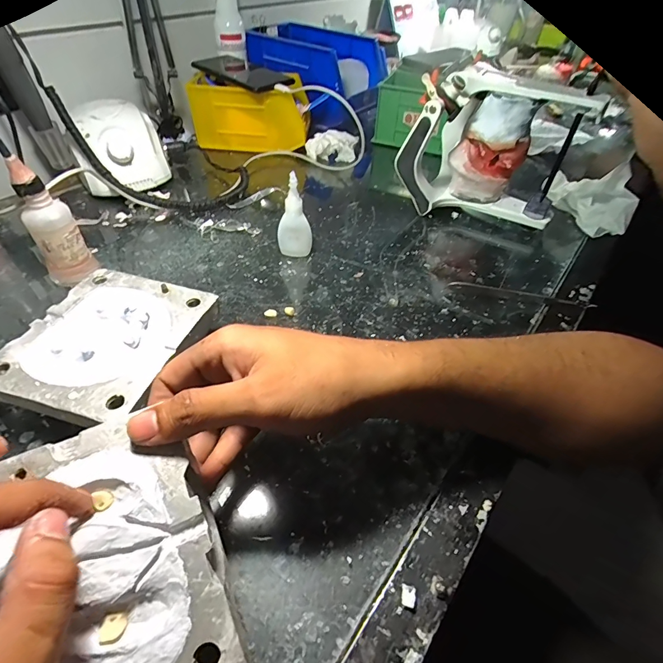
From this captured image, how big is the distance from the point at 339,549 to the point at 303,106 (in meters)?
0.618

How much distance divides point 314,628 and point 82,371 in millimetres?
212

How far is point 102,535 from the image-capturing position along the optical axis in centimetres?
17.0

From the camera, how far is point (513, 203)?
1.560 ft

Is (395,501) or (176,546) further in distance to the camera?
(395,501)

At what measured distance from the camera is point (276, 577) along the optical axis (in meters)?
0.220

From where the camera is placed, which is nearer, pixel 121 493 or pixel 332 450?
pixel 121 493

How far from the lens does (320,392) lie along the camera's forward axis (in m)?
0.192

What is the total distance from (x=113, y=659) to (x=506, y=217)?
51.5cm

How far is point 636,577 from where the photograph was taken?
0.402 m

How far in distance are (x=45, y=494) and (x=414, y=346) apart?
0.604 feet

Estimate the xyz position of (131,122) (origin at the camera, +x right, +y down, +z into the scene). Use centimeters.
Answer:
(-24.9, -26.0, 48.5)

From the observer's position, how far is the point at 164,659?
16.0 cm

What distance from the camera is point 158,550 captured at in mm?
176

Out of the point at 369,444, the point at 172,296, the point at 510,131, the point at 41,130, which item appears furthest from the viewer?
the point at 41,130

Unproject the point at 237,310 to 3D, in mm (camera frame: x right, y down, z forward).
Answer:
(-89, -20, 367)

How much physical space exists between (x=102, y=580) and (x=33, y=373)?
0.157 metres

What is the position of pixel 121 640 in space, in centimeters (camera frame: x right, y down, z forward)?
(-8.7, 12.7, 16.1)

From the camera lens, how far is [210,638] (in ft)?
0.540

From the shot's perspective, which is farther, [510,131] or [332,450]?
[510,131]

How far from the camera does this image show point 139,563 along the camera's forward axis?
0.171m

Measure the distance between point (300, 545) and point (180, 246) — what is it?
1.107ft

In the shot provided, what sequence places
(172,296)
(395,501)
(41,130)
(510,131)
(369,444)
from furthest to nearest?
(41,130) → (510,131) → (172,296) → (369,444) → (395,501)
